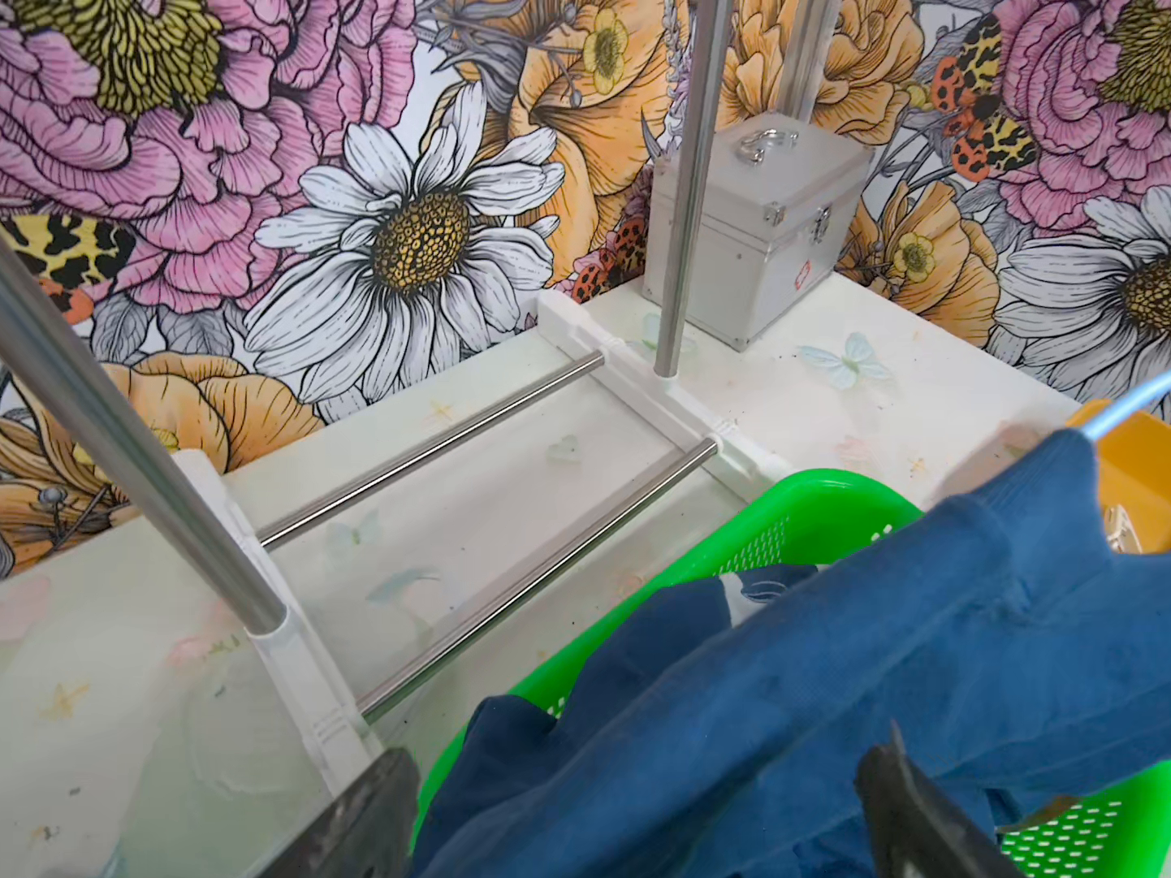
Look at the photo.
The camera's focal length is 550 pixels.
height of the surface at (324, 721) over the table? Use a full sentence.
Measured up from the table, the surface at (324, 721) is at 4.4cm.
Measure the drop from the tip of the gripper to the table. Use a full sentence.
The fingertips are 29.1cm off the table.
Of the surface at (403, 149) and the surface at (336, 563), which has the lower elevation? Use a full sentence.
The one that's lower is the surface at (336, 563).
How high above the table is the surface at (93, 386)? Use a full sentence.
Relative to the table, the height of the surface at (93, 386) is 23.9cm.
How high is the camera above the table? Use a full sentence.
The lens's height over the table is 39.5cm.
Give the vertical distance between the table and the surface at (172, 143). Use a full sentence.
Relative to the table, the height of the surface at (172, 143) is 23.4cm.
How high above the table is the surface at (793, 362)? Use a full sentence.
The surface at (793, 362) is 0.0cm above the table.
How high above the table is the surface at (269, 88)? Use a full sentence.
Measured up from the table, the surface at (269, 88) is at 25.4cm.
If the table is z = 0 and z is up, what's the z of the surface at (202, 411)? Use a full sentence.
Measured up from the table, the surface at (202, 411) is at 5.0cm.
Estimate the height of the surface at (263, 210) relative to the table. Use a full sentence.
Relative to the table, the height of the surface at (263, 210) is 18.4cm.
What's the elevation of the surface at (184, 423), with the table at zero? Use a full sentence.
The surface at (184, 423) is 4.5cm above the table.
